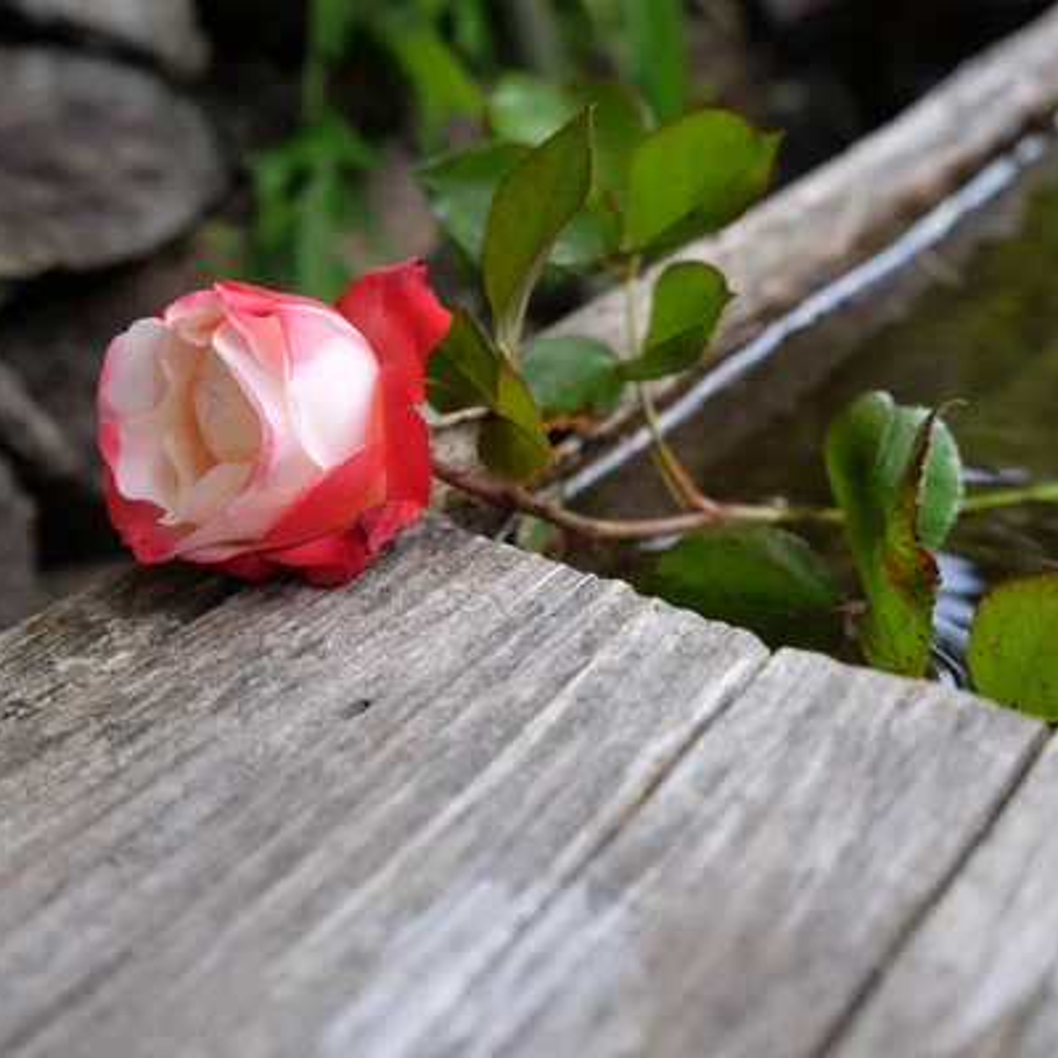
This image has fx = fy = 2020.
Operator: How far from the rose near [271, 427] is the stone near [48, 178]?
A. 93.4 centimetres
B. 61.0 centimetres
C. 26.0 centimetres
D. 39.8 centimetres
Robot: B
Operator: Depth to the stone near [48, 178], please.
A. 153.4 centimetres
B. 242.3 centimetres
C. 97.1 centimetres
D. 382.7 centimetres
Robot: C
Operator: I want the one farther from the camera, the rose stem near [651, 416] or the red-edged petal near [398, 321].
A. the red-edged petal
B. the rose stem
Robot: B
